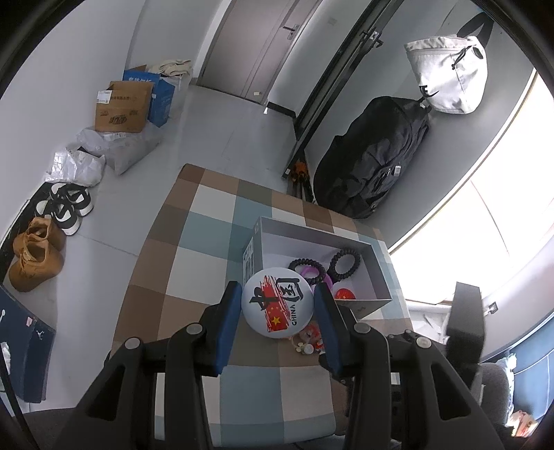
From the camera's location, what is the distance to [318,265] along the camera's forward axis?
28.0 cm

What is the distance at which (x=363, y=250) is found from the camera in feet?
1.002

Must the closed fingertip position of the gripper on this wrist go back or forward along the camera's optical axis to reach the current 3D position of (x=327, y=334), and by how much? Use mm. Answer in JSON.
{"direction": "back", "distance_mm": 50}

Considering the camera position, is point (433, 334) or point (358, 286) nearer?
point (358, 286)

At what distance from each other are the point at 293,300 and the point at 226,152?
122.8 cm

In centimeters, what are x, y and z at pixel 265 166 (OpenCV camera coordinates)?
(-6.9, -42.1, 124.4)

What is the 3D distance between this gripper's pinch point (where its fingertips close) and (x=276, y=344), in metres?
0.113

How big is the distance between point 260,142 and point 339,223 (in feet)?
4.064

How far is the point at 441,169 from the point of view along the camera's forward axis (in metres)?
0.404

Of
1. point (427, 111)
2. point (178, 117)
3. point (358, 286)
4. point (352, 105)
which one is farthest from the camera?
point (178, 117)

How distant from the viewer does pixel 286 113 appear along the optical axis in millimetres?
2163

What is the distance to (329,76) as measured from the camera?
1.584m

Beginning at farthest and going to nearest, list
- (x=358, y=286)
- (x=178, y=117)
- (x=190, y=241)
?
(x=178, y=117), (x=358, y=286), (x=190, y=241)

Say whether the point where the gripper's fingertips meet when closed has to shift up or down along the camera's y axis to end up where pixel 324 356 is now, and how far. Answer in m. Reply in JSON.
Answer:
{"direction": "down", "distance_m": 0.084}

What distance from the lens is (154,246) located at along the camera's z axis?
21.6 cm

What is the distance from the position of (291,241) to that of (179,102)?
1466 mm

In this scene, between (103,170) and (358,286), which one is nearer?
(358,286)

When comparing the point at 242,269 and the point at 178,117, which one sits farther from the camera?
the point at 178,117

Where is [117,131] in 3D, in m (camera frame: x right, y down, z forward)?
(-0.735, -0.483, 0.692)

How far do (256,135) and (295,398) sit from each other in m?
1.624

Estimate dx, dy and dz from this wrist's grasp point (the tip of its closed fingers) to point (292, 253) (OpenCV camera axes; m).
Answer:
(0.022, -0.011, 0.159)

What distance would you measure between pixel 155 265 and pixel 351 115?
1081 millimetres

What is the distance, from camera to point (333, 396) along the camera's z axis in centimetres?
18.7

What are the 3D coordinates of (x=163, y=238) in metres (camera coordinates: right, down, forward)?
(-0.134, 0.002, 0.228)

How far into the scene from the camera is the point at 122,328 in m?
0.147

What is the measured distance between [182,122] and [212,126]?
0.220 metres

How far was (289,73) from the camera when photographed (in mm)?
1805
